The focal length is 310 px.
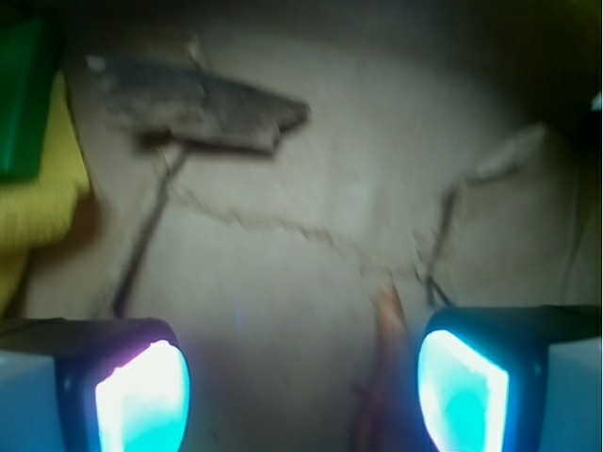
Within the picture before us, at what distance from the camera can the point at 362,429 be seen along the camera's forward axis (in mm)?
107

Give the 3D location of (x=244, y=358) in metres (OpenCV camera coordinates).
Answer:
(-0.015, 0.045, 0.109)

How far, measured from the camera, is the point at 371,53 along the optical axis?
11.4cm

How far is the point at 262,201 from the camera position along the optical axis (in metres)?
0.113

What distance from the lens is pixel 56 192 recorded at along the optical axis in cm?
8.9

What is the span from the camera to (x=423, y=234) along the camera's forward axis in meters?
0.113

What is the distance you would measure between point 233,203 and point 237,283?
0.029 m

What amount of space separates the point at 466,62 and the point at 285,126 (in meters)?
0.072

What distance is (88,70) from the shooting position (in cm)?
11.4

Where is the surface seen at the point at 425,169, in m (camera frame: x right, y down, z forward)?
(0.052, -0.023, 0.114)

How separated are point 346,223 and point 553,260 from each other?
0.257ft

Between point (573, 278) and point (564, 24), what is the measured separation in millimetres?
87

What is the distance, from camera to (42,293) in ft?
0.338

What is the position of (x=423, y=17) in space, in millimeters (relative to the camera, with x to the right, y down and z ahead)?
(48, -75, 103)

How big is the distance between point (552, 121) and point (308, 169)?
95mm

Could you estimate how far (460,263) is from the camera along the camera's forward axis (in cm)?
10.7

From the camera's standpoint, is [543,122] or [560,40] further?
[543,122]

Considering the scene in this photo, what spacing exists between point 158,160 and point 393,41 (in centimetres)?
9.7

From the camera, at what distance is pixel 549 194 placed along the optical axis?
4.25 inches
